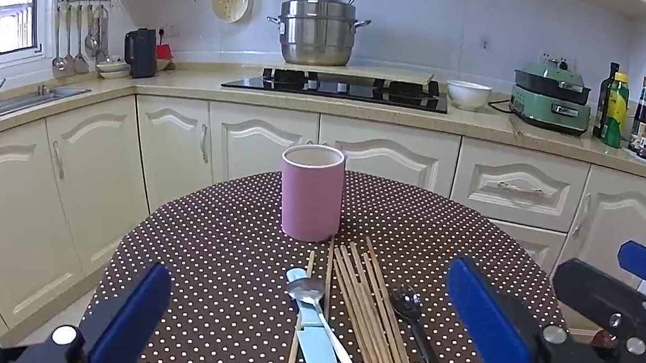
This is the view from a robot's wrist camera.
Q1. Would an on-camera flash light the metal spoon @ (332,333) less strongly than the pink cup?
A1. no

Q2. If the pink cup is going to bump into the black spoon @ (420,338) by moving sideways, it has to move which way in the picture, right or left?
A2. right

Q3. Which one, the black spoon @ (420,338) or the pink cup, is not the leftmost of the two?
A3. the black spoon

